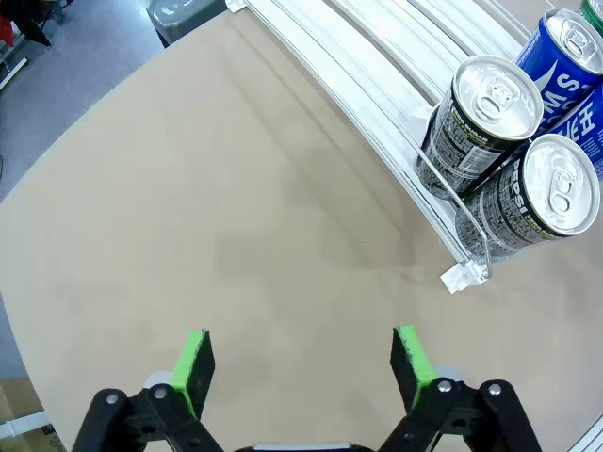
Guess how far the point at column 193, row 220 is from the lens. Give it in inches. 11.2 in, roughly.
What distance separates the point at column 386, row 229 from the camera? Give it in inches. 10.4 in or so.
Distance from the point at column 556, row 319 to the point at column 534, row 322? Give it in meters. Around 0.025 m.
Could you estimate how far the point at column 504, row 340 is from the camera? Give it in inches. About 9.3 in from the camera.
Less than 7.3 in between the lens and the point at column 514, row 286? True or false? false
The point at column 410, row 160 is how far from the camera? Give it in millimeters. Maybe 257 mm.
